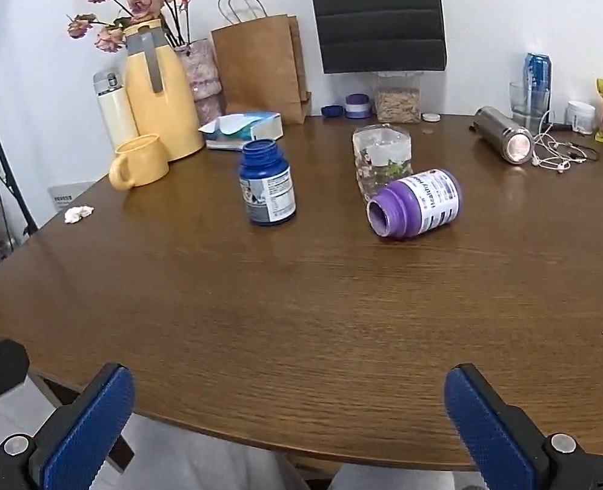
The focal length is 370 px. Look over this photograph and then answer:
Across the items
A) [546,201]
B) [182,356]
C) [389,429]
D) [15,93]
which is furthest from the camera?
[15,93]

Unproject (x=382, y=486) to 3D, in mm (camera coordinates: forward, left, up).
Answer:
(299, -79, -230)

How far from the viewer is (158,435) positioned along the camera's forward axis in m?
0.361

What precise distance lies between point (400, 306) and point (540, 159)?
431 mm

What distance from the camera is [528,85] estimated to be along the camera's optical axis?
0.638 m

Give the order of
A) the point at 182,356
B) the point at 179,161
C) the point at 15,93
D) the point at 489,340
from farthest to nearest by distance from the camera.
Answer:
the point at 15,93 → the point at 179,161 → the point at 182,356 → the point at 489,340

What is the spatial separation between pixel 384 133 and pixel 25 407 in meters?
1.561

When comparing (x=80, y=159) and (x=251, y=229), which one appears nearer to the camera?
(x=251, y=229)

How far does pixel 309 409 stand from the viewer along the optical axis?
0.250 m

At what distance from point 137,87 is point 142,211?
283mm

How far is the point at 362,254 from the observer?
39.2 centimetres

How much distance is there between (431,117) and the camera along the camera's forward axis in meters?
0.753

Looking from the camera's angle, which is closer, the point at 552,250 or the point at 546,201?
the point at 552,250

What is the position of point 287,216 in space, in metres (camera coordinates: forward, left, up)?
(0.462, 0.017, 0.035)

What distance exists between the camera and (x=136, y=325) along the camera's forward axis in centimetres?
34.3

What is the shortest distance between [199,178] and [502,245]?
49.8 cm

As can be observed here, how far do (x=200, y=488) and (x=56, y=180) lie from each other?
4.648 feet

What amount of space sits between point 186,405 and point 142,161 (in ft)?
1.682

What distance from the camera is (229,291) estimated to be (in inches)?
14.61

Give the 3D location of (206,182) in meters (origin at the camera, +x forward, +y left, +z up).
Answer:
(0.617, 0.162, 0.106)

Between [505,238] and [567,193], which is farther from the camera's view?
[567,193]

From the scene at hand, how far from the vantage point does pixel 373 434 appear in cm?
22.6

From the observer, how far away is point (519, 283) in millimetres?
319
